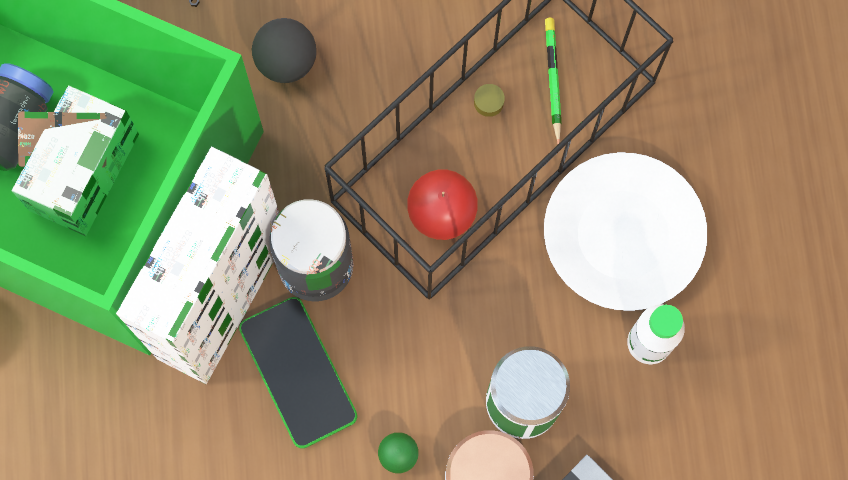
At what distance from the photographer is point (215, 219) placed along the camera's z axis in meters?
1.373

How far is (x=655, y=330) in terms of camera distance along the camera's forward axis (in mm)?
1468

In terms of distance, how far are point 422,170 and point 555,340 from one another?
22.3 cm

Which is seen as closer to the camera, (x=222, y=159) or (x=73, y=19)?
(x=222, y=159)

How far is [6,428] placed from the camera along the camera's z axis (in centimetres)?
155.3

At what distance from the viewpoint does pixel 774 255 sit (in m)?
1.602

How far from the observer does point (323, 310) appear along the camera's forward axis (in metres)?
1.585

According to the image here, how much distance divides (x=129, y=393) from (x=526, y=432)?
39.8 centimetres

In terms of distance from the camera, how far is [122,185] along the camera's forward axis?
5.291ft

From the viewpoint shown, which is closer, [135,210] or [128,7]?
[128,7]

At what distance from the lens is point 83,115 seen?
1549mm

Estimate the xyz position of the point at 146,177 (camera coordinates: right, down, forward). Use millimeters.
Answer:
(-286, -64, 1615)

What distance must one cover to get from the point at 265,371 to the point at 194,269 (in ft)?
0.751

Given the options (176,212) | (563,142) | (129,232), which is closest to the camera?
(176,212)

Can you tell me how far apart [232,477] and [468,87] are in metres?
0.470

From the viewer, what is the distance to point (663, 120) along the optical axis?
5.373ft

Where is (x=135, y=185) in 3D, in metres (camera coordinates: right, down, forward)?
(-0.297, -0.056, 1.613)
